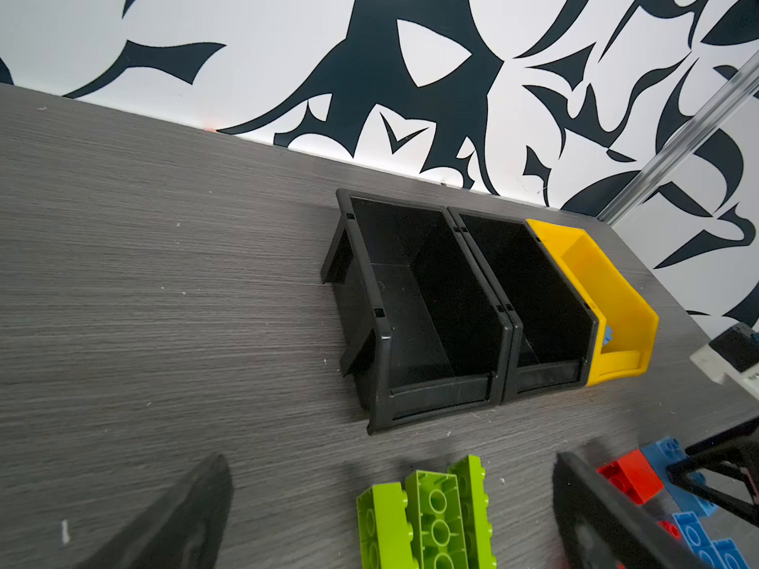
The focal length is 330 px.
[request] Let me know the depth of the yellow bin at (622, 311).
[reply] 40.4 centimetres
[request] How far is the yellow bin at (622, 311) laterally from where the fingertips are?
[reply] right by 28.8 centimetres
[request] Relative to where the hand is now, is the lime green plastic brick at (433, 512) left or right?
[reply] right
[request] Q: in the end effector's frame, how should the end effector translate to align with the lime green lego at (390, 567)?
[reply] right by 0.3 centimetres and down by 11.7 centimetres
[request] To aim straight at the lime green plastic brick at (433, 512), how far up or down in the gripper's frame should the gripper travel?
[reply] down by 12.7 centimetres
[request] Which direction and how far sideways to align the fingertips with the outer black bin at (427, 325)?
[reply] right by 4.4 centimetres
